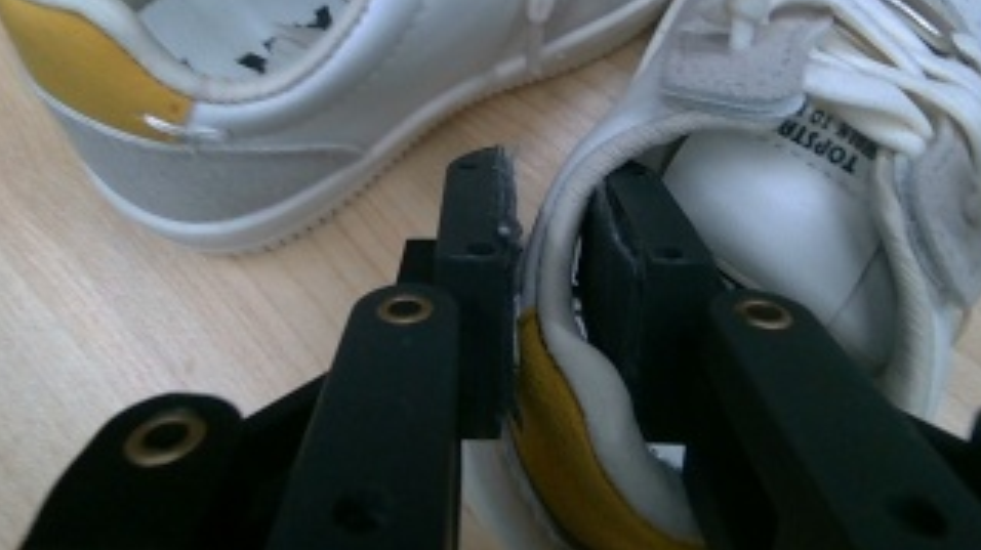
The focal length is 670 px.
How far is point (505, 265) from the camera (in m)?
0.080
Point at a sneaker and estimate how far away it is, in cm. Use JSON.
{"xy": [810, 112], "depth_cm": 9.6}
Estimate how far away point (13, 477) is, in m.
0.131
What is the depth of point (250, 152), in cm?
10.7
